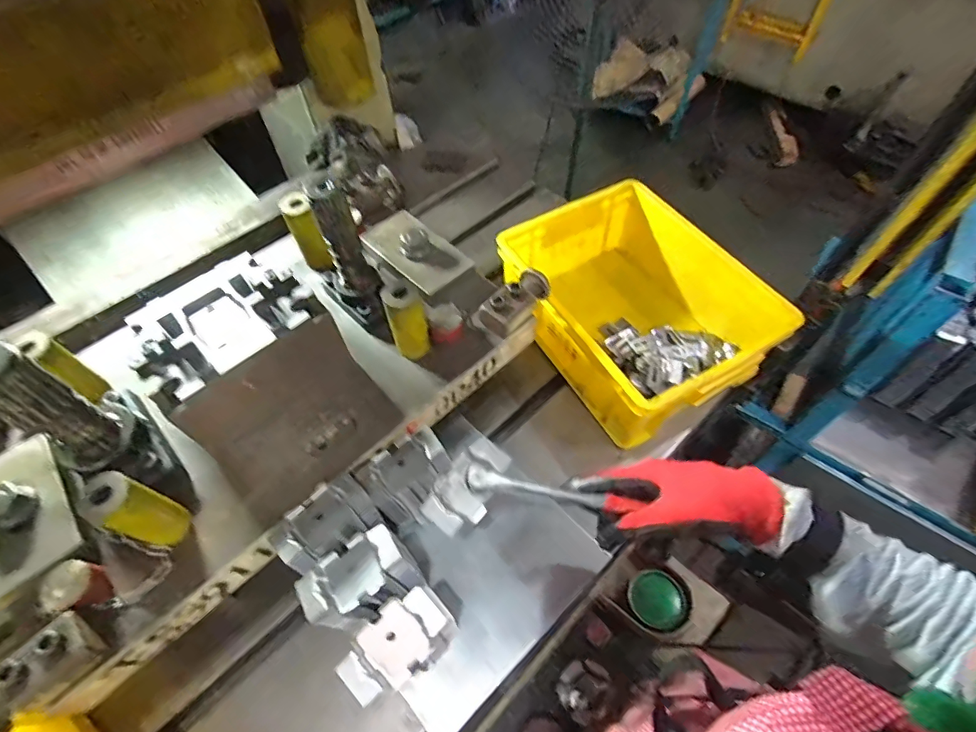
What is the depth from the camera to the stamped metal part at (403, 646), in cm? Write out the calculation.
Opposite edges: (342, 681), (446, 604)
Real span across the line of sight ~ 10.9 cm
Span in pixels = sqrt((446 - 342)**2 + (681 - 604)**2) = 129 px
Focal length ~ 470 px
Depth = focal length * real span / span in pixels = 470 * 10.9 / 129 = 39.7 cm
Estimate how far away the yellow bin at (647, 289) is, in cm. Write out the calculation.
Opposite edges: (569, 201), (719, 394)
Real span across the line of sight ~ 35.9 cm
Span in pixels = sqrt((719 - 569)**2 + (394 - 201)**2) = 244 px
Depth = focal length * real span / span in pixels = 470 * 35.9 / 244 = 69.2 cm
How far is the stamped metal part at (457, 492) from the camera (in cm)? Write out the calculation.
Opposite edges: (500, 448), (437, 527)
Real span across the line of sight ~ 9.5 cm
Span in pixels = sqrt((500 - 437)**2 + (527 - 448)**2) = 101 px
Depth = focal length * real span / span in pixels = 470 * 9.5 / 101 = 44.2 cm
